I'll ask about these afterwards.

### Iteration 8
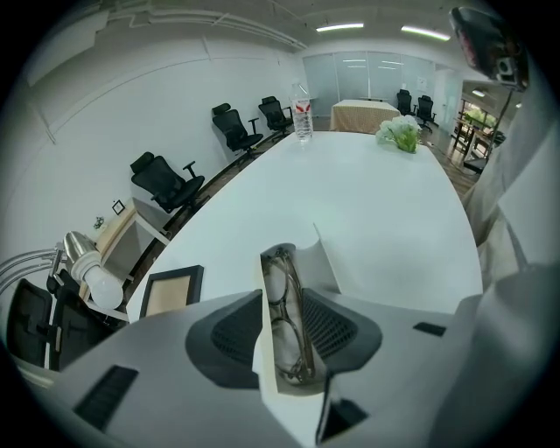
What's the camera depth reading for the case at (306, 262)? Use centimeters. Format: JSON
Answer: {"result_cm": 16.6}

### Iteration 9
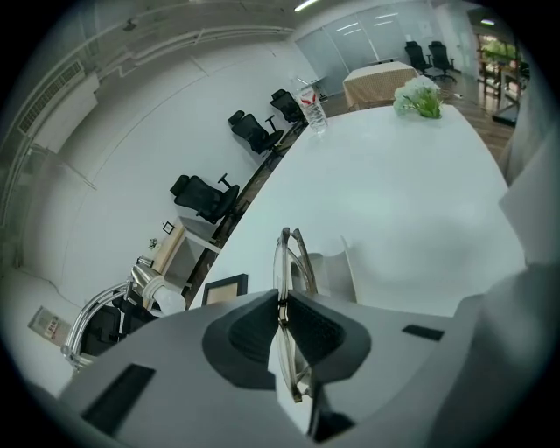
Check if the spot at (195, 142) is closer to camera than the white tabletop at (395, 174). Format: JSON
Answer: {"result": false}
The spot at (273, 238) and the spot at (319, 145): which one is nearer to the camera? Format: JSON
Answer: {"result": "spot at (273, 238)"}
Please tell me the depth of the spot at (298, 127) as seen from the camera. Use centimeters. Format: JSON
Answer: {"result_cm": 280.4}
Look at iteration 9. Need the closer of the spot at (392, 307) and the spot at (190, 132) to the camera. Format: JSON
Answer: {"result": "spot at (392, 307)"}
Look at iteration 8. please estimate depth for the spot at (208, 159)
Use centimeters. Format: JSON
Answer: {"result_cm": 200.3}
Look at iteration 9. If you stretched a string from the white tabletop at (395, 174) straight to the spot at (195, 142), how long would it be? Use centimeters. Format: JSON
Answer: {"result_cm": 247.1}
